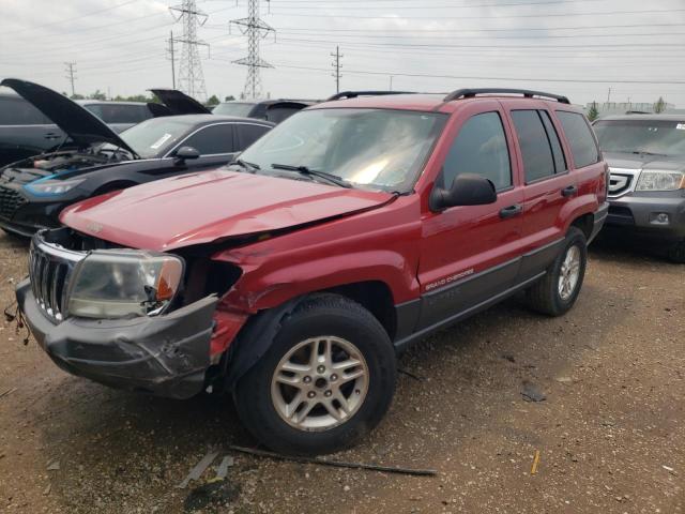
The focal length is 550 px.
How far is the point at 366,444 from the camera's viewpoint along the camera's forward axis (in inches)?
114

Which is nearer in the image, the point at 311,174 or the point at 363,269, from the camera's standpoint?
the point at 363,269

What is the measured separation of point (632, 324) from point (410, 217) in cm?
298

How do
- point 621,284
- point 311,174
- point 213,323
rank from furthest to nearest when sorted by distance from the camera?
point 621,284 → point 311,174 → point 213,323

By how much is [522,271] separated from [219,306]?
2.50m

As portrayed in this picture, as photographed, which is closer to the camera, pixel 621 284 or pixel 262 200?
pixel 262 200

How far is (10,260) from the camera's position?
19.4 ft

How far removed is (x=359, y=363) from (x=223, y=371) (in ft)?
2.23

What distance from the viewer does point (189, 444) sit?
282cm

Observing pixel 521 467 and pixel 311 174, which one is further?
pixel 311 174

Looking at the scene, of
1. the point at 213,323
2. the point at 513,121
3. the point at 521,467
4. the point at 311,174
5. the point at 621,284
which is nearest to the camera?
the point at 213,323

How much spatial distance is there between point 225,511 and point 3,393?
70.5 inches

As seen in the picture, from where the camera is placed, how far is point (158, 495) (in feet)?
8.08

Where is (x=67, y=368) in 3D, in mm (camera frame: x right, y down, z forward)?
(-1151, 469, 2314)

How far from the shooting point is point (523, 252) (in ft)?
13.0

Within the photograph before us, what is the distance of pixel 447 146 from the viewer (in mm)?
3221

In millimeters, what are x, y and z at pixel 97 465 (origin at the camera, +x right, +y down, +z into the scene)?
(-1172, 998, 2646)

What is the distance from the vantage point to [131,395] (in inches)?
128

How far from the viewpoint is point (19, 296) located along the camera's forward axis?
2.86 m

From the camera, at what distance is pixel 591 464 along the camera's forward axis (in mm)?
2816

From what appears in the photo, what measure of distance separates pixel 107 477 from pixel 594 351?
3.46 metres

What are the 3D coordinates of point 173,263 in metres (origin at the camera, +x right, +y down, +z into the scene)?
(-0.70, 0.03, 2.29)

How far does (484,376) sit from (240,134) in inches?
190
